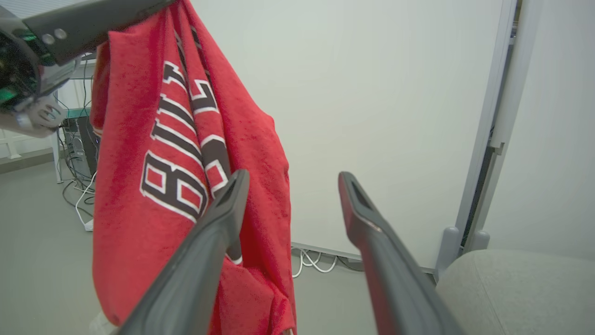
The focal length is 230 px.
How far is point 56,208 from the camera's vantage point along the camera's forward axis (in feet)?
4.081

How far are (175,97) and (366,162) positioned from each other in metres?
0.643

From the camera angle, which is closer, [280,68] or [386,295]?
[386,295]

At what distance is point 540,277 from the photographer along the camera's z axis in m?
0.332

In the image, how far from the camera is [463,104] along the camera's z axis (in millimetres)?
578

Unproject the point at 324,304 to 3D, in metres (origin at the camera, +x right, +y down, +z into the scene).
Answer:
(0.092, 0.432, 0.711)

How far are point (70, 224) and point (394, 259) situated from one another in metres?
1.572

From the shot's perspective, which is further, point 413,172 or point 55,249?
point 55,249

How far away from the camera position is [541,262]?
37.1 centimetres

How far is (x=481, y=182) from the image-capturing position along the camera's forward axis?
2.047ft

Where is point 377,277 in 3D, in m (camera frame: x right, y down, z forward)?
(0.024, 0.032, 0.065)

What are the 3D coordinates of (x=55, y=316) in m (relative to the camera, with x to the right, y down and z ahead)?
(-0.725, 0.452, 0.641)

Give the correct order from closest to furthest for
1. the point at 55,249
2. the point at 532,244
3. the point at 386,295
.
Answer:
the point at 386,295
the point at 532,244
the point at 55,249

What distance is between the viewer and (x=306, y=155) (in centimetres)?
75.4

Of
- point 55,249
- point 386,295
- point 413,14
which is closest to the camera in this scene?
point 386,295

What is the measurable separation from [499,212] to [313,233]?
1.873 ft

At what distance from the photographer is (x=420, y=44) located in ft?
1.857

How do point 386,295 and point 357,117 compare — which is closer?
point 386,295

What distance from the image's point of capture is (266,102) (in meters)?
0.739

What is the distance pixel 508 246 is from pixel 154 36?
93.6 centimetres

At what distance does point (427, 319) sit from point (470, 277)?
1.518 feet

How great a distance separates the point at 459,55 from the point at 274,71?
0.498 meters

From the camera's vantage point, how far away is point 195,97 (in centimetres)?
12.5
